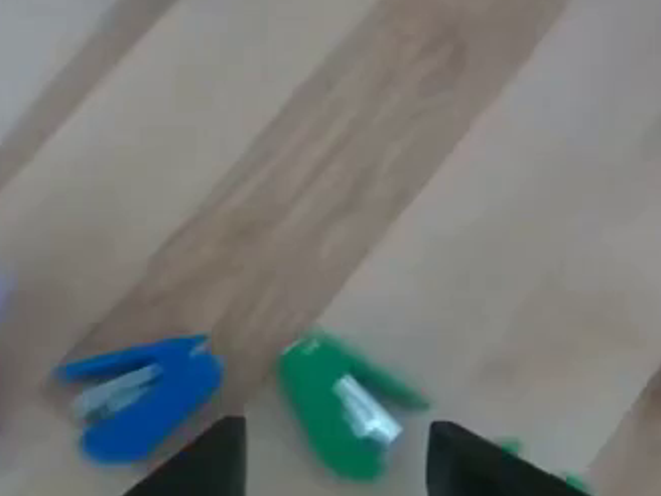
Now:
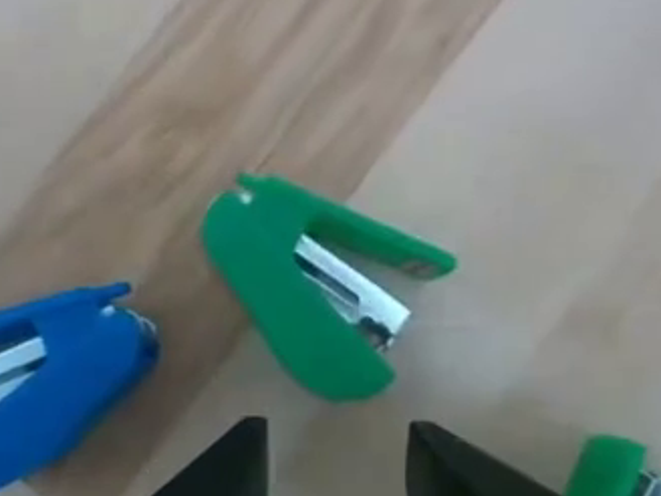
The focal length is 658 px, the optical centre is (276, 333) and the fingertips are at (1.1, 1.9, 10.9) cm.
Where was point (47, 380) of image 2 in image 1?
[157, 393]
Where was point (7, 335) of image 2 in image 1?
[133, 363]
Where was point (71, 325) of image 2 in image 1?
[173, 358]
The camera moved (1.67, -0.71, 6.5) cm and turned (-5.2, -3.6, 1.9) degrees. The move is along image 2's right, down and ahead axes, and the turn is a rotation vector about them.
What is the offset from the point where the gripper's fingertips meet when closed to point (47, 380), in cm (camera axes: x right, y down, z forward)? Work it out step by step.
In image 1: (157, 393)
Lens distortion: small
Corrected for the turn = (157, 393) rotated by (5.2, 3.6, -1.9) degrees = (201, 336)
Parallax in x = 201 - 47 = 154 px
Pixels from centre = 201 - 276 = -75 px
Depth = (focal length · move right - pixels from centre · move ahead) / parallax = (658 · 1.67 - (-75) · 6.5) / 154 = (1098.86 - (-487.5)) / 154 = 1586.36 / 154 = 10.3 cm
Right of the camera = (x - centre x) · depth / focal length = (47 - 276) · 10.3 / 658 = -3.6 cm
Down from the camera = (y - centre y) · depth / focal length = (380 - 333) · 10.3 / 658 = 0.7 cm
Offset = (right, down, depth) - fingertips = (-3.6, 0.7, 10.3) - (1.1, 1.9, 10.9) = (-4.7, -1.2, -0.6) cm
Is that point where the fingertips would close? maybe
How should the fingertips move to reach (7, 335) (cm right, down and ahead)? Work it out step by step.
In image 1: (133, 363)
Lens distortion: small
Corrected for the turn = (133, 363) rotated by (5.2, 3.6, -1.9) degrees = (176, 307)
Parallax in x = 176 - 7 = 169 px
Pixels from centre = 176 - 276 = -100 px
Depth = (focal length · move right - pixels from centre · move ahead) / parallax = (658 · 1.67 - (-100) · 6.5) / 169 = (1098.86 - (-650)) / 169 = 1748.86 / 169 = 10.3 cm
Right of the camera = (x - centre x) · depth / focal length = (7 - 276) · 10.3 / 658 = -4.2 cm
Down from the camera = (y - centre y) · depth / focal length = (335 - 333) · 10.3 / 658 = 0.0 cm
Offset = (right, down, depth) - fingertips = (-4.2, 0.0, 10.3) - (1.1, 1.9, 10.9) = (-5.3, -1.9, -0.6) cm
Is that point where the fingertips would close? no
